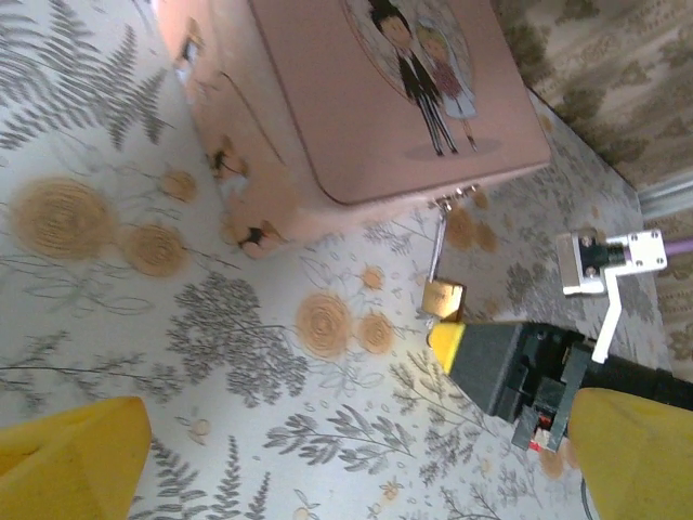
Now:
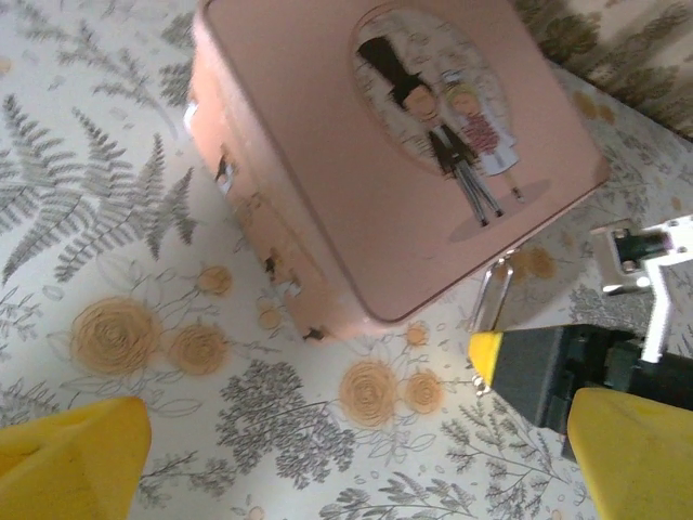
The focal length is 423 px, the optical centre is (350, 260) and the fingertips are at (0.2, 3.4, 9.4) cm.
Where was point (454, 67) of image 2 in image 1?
[430, 16]
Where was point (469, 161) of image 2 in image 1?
[432, 97]
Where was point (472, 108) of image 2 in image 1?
[441, 56]
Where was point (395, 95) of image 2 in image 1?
[373, 15]
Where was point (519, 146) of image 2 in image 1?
[477, 104]
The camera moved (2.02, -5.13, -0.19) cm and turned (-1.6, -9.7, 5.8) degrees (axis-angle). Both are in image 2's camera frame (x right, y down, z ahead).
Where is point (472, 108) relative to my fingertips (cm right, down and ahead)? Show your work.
Match in image 1: (441, 56)
Lens distortion: small
Corrected for the turn = (441, 56) rotated by (1.6, 9.7, -5.8) degrees = (498, 18)
Disparity in y = 18 - 108 = -90 px
Pixels from centre = 18 - 260 = -242 px
Depth = (focal length × move down - pixels from centre × move ahead) / disparity = (423 × (-5.13) - (-242) × (-0.19)) / (-90) = (-2169.99 - 45.98) / (-90) = -2215.97 / (-90) = 24.6 cm
Right of the camera = (x - centre x) × depth / focal length = (472 - 350) × 24.6 / 423 = 7.1 cm
Down from the camera = (y - centre y) × depth / focal length = (108 - 260) × 24.6 / 423 = -8.8 cm
Offset = (right, down, depth) - fingertips = (7.1, -8.8, 24.6) - (0.2, 3.4, 9.4) = (6.9, -12.2, 15.2) cm
Between the fingers? no
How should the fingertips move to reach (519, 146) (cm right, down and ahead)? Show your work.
Match in image 1: (477, 104)
Lens distortion: small
Corrected for the turn = (477, 104) rotated by (1.6, 9.7, -5.8) degrees = (543, 63)
Disparity in y = 63 - 146 = -83 px
Pixels from centre = 63 - 260 = -197 px
Depth = (focal length × move down - pixels from centre × move ahead) / disparity = (423 × (-5.13) - (-197) × (-0.19)) / (-83) = (-2169.99 - 37.43) / (-83) = -2207.42 / (-83) = 26.6 cm
Right of the camera = (x - centre x) × depth / focal length = (519 - 350) × 26.6 / 423 = 10.6 cm
Down from the camera = (y - centre y) × depth / focal length = (146 - 260) × 26.6 / 423 = -7.2 cm
Offset = (right, down, depth) - fingertips = (10.6, -7.2, 26.6) - (0.2, 3.4, 9.4) = (10.4, -10.6, 17.2) cm
Between the fingers? no
